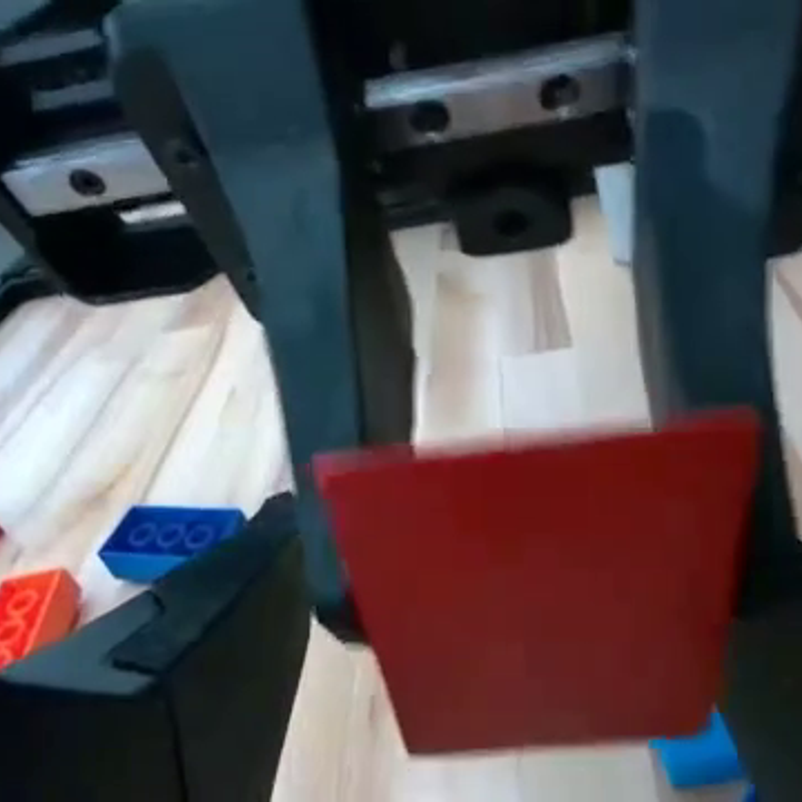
Determine whether the blue block @ <161, 535> is positioned to the right of the gripper in the frame. Answer in JSON.

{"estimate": false}

If the gripper moves 40 centimetres in the direction it points, is it still short of the blue block @ <161, 535>, or not? Answer in JSON.

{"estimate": false}

How far above or below the gripper's pointing line does the blue block @ <161, 535> sit in the in-hand camera in centimetres? Answer in JSON. Use signs: + is up.

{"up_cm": -11.8}

